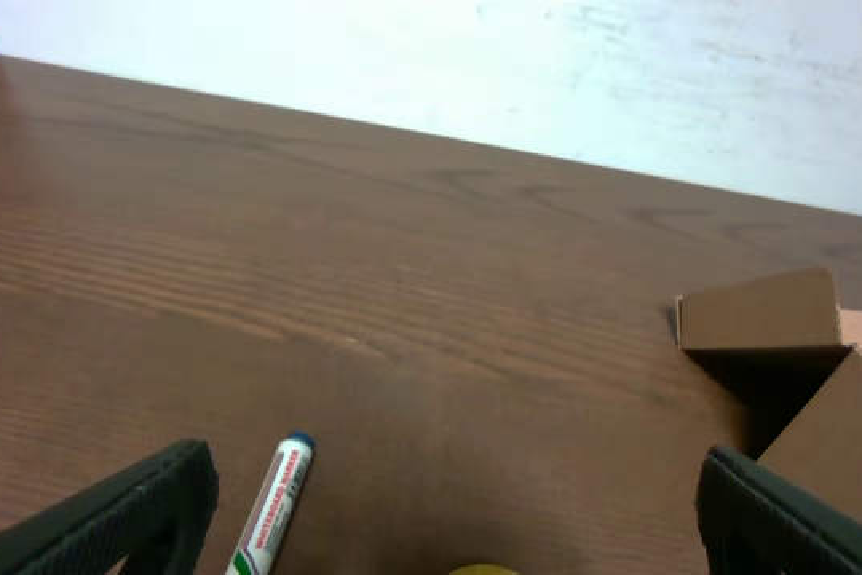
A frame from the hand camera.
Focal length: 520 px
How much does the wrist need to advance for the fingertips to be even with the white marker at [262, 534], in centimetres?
7.2
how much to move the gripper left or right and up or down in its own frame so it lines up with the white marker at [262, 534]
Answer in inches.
left by 3.0, down by 4.3
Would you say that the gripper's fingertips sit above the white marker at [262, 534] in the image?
yes
